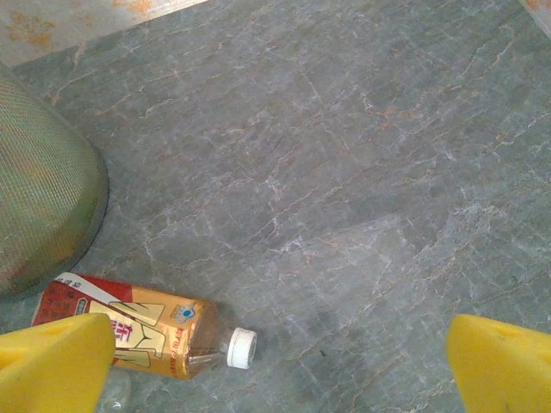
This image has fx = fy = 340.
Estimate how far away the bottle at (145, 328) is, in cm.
26.0
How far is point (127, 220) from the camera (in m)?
0.37
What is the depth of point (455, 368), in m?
0.09
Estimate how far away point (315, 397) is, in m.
0.29
